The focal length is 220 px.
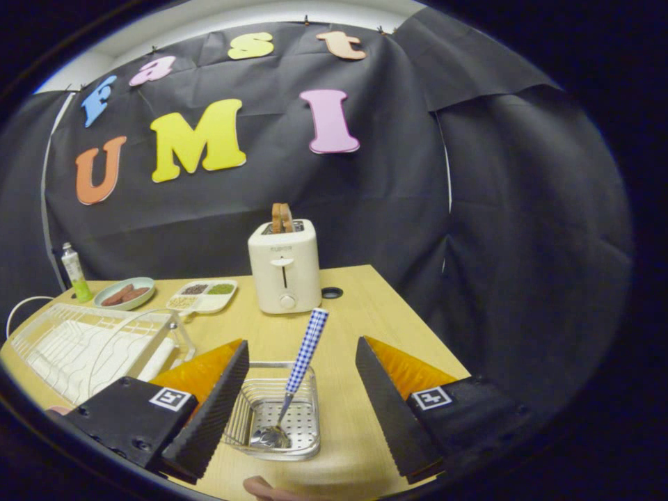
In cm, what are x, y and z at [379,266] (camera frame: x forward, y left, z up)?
(76.2, -15.8, -6.3)

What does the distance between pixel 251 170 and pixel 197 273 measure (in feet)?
1.382

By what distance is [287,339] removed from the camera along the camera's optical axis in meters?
0.322

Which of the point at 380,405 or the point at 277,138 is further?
the point at 277,138

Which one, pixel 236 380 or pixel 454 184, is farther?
pixel 454 184

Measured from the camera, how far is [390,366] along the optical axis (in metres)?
0.104

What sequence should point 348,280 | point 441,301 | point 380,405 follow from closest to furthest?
point 380,405 < point 348,280 < point 441,301

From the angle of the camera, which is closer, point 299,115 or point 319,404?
point 319,404

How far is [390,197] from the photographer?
707 millimetres

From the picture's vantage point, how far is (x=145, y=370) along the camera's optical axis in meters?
0.185

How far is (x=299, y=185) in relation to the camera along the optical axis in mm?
645

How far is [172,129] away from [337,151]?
1.899 feet

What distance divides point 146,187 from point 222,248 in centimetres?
38.5

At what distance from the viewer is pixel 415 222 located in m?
0.741

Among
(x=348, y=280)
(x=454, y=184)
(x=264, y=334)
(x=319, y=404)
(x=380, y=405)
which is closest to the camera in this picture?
(x=380, y=405)

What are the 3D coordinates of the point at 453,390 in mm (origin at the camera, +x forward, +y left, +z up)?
(66, -55, -67)

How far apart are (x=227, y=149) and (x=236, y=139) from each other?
0.048m

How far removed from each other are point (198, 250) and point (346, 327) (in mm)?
553

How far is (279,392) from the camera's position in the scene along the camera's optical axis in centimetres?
20.0

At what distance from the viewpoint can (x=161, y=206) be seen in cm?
56.2

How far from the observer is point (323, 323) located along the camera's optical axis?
155 mm

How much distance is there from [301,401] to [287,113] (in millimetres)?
798

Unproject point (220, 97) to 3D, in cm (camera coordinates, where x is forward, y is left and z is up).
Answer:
(50.2, 35.3, 60.2)
